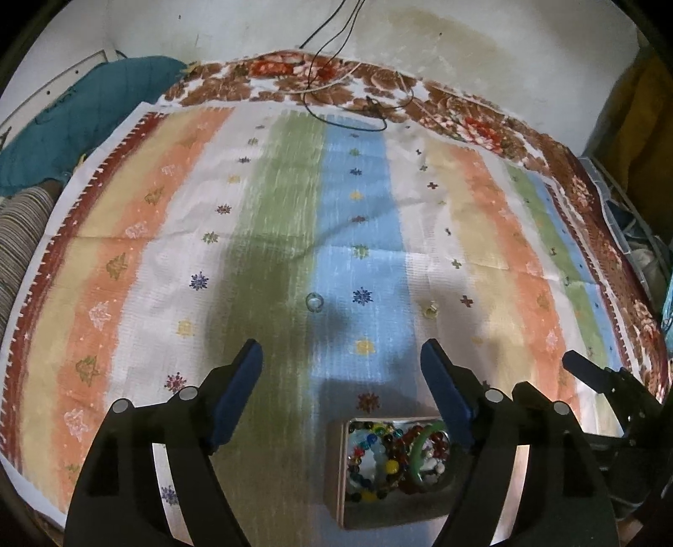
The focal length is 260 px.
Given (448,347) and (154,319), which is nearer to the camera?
(154,319)

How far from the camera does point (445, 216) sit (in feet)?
1.259

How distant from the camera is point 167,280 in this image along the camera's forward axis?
0.247m

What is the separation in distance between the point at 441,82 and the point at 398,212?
27.88 inches

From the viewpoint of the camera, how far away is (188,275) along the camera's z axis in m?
0.258

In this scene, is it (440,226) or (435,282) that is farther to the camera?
(440,226)

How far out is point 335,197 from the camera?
1.204 ft

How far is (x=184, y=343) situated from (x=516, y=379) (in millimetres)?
395

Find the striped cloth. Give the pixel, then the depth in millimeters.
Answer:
(483, 235), 388 millimeters

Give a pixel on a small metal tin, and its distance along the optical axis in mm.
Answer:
[337,471], 145 mm

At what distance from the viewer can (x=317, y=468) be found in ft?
0.606

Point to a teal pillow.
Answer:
(88, 114)

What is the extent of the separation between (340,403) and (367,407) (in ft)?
0.089

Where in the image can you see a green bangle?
(416, 460)

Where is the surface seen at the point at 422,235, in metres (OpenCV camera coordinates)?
(0.114, -0.060, 0.350)

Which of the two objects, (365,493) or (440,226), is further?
(440,226)

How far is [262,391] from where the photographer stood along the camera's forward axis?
21.3 centimetres

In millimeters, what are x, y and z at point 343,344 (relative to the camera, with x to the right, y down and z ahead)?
(2, 69, 259)

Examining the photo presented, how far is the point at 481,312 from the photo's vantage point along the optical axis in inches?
12.02

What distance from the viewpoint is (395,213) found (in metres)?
0.363

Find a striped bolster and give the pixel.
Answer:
(21, 235)
